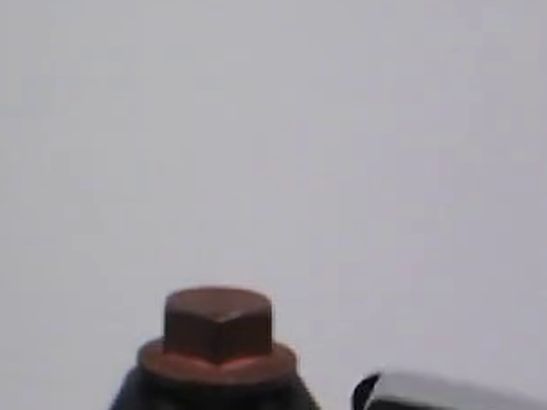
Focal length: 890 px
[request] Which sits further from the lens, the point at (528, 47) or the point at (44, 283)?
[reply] point at (44, 283)
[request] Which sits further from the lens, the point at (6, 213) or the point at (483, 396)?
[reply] point at (6, 213)
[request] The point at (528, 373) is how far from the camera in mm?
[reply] 662
